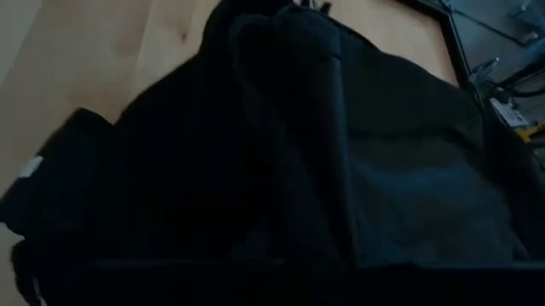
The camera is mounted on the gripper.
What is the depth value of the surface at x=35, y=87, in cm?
Its depth is about 22.1 cm.
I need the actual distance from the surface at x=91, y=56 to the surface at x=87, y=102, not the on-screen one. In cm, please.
I'd say 4.8 cm.
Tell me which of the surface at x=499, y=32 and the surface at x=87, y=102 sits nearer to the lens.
The surface at x=87, y=102 is closer.
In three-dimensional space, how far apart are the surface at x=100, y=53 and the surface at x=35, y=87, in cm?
Approximately 6.0 cm.
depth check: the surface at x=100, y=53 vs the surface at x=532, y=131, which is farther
The surface at x=532, y=131 is deeper.
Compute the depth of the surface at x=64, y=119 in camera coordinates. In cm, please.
Its depth is about 22.1 cm.
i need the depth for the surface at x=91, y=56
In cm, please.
About 24.8 cm.
